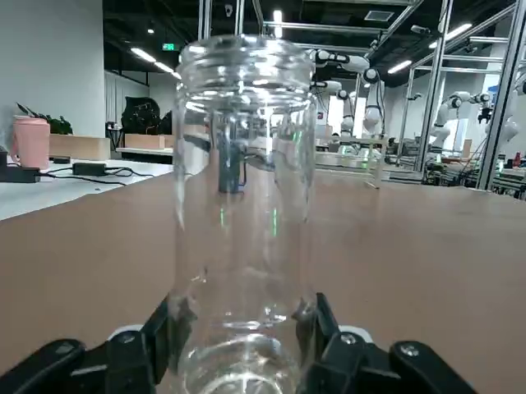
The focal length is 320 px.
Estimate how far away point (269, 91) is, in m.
0.09
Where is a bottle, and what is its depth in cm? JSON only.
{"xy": [242, 303], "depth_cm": 10.1}
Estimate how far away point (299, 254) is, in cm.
10.3
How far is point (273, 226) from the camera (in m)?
0.10
